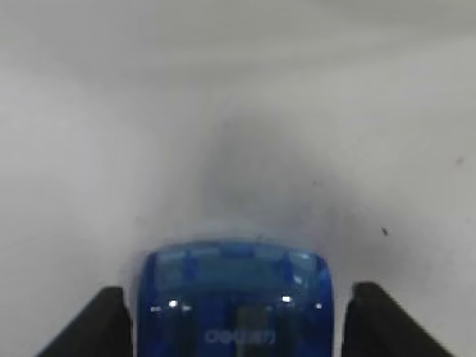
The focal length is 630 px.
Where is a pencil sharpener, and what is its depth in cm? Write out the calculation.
Pixel: (232, 347)
Opposite edges: (136, 354), (333, 354)
Apparent size = 333 − 136 = 197 px
Real size ≈ 3.7 cm
Distance = focal length × real size ÷ apparent size = 630 × 3.7 ÷ 197 = 11.8 cm
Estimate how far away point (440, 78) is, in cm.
13.0
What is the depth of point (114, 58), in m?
0.126
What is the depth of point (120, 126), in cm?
12.7
